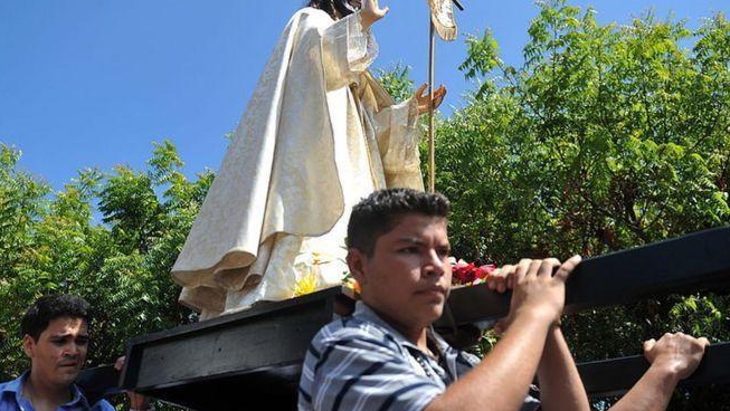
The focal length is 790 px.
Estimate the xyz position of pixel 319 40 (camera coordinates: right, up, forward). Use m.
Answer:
(-0.27, 0.98, 4.68)

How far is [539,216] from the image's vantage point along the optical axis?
41.4 feet

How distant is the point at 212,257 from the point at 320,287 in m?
0.63

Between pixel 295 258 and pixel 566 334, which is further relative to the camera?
pixel 566 334

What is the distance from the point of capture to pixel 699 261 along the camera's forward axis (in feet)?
5.67

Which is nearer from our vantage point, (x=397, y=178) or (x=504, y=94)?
(x=397, y=178)

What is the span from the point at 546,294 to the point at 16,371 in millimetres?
14551

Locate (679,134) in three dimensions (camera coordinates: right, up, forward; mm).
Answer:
(4871, 1103, 12362)

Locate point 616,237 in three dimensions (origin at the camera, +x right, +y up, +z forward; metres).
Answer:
(3.88, -0.49, 12.31)

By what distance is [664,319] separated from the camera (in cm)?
1125

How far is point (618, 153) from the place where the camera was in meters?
11.9

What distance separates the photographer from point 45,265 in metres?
14.4

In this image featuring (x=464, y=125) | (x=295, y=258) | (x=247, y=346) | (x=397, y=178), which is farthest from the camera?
(x=464, y=125)

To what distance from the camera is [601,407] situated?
37.6 ft

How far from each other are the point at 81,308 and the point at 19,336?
1207 centimetres

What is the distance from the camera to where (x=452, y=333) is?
2.30 m

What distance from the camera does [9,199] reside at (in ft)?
59.5

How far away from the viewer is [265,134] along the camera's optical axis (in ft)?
14.5

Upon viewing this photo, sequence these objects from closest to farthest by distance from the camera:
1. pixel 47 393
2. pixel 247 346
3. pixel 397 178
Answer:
1. pixel 247 346
2. pixel 47 393
3. pixel 397 178

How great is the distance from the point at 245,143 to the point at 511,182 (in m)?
8.52

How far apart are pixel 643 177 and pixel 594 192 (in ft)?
2.53

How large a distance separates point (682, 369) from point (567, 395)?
0.48m

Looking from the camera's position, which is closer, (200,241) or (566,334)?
(200,241)
